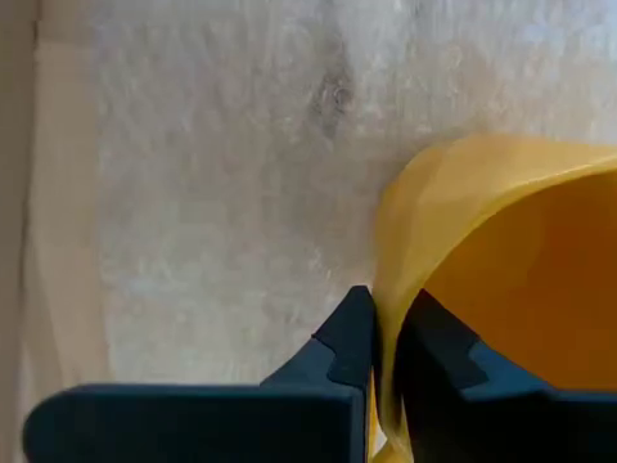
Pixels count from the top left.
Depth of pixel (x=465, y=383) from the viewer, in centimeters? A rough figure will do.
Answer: 6 centimeters
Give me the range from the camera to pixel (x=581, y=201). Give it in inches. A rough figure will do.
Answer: 5 inches
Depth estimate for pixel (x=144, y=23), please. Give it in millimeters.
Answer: 137 millimeters
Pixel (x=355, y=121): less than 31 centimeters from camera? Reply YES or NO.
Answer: YES
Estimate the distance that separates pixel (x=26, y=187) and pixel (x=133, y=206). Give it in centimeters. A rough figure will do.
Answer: 4 centimeters
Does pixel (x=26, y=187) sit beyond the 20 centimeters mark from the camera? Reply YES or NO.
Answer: NO
